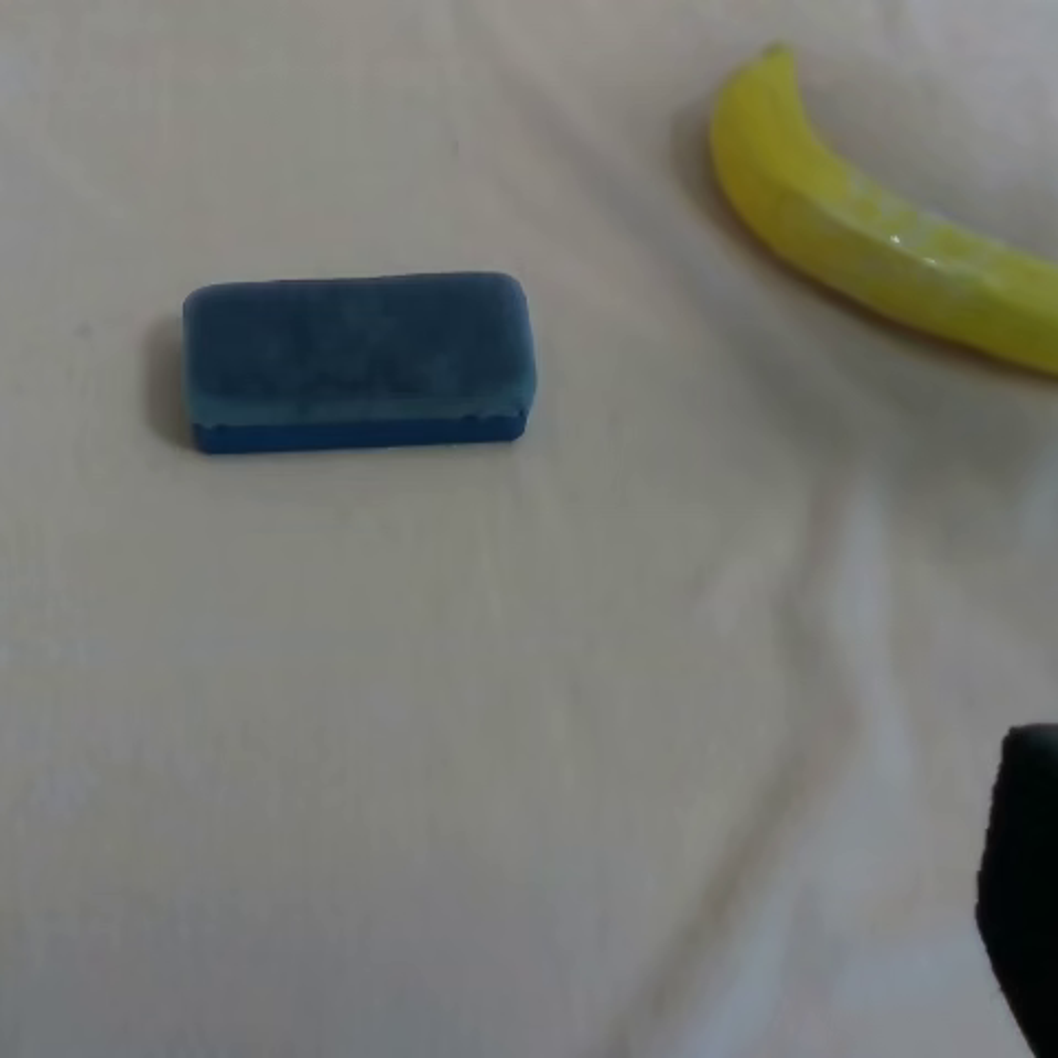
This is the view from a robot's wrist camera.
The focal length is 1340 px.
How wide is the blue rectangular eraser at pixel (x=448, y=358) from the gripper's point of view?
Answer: It's about 57 millimetres across.
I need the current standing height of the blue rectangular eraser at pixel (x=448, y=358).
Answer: It stands 26 millimetres high.
